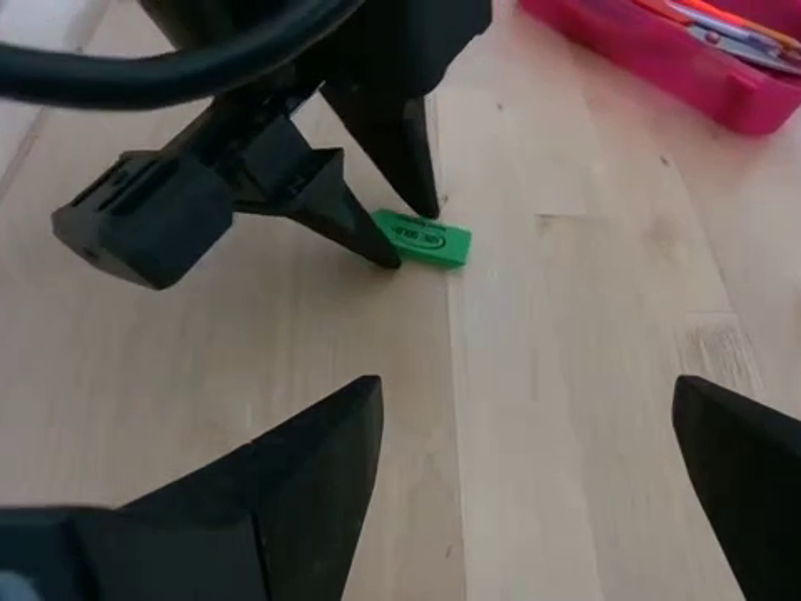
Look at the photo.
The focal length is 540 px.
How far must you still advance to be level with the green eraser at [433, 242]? About 14 cm.
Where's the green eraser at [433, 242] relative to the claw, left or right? Left.
